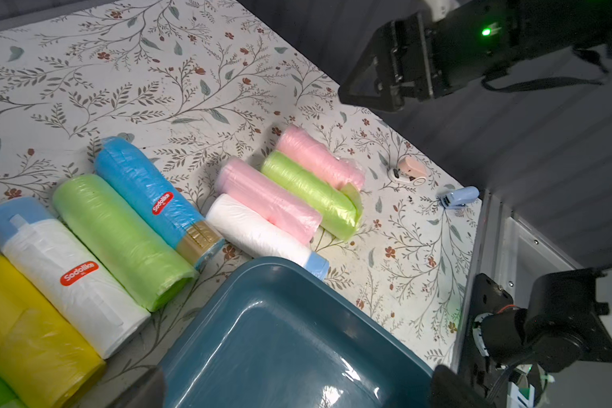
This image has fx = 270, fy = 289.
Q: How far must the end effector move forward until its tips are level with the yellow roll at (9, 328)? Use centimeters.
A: 7.9 centimeters
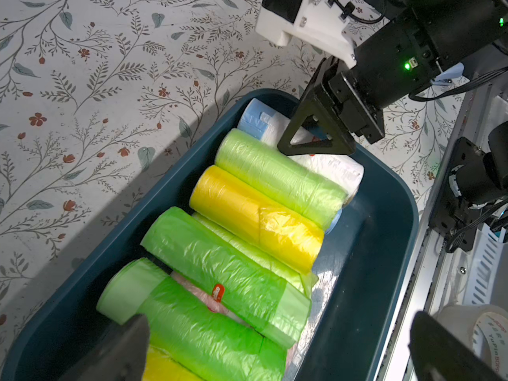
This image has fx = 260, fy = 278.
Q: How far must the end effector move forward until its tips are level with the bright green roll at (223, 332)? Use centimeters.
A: 6.9 centimeters
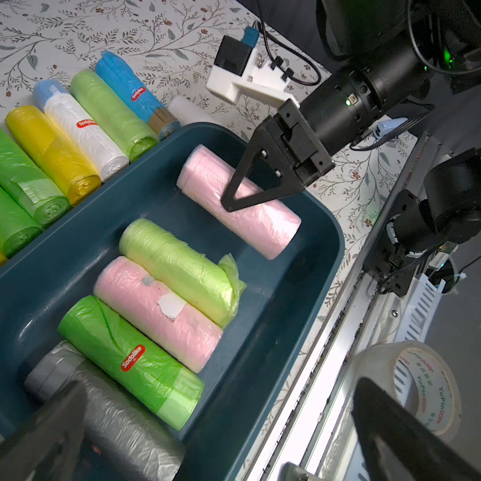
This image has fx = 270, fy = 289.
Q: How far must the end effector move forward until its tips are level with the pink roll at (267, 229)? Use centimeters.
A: 18.0 centimeters
